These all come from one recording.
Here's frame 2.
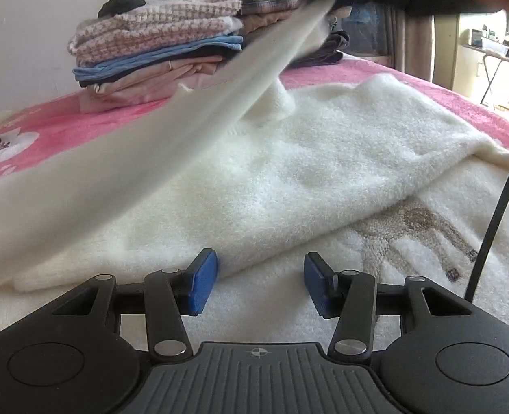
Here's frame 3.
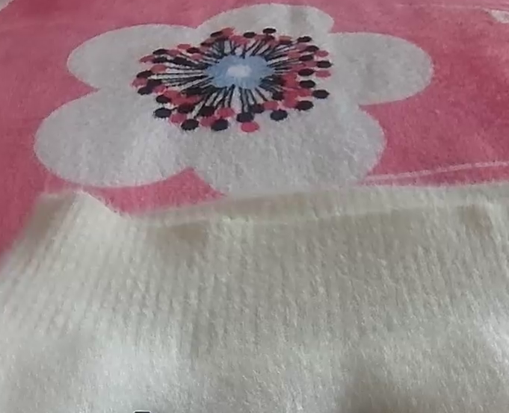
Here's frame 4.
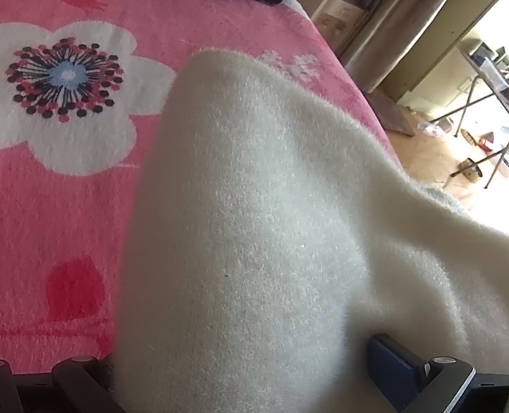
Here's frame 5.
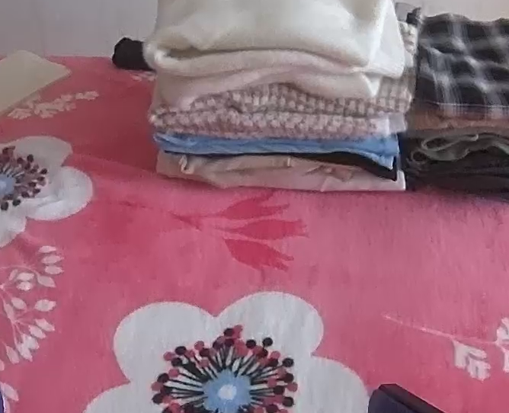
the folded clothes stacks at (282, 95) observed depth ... 0.612 m.
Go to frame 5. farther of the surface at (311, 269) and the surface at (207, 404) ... The surface at (311, 269).
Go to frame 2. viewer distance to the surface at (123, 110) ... 0.429 m.
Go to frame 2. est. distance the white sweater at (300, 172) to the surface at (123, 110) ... 0.341 m.
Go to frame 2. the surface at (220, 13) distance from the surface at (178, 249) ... 0.422 m.
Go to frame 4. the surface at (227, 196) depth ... 0.130 m.
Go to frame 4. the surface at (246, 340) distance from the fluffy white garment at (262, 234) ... 0.035 m.
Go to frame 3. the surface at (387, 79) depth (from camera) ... 0.343 m.
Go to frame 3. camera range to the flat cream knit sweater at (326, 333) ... 0.180 m.
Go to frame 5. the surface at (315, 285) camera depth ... 0.588 m.
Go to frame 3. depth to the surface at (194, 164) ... 0.283 m.
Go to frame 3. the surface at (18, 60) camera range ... 0.390 m.
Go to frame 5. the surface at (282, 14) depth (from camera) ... 0.586 m.
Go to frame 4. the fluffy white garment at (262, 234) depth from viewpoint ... 0.129 m.
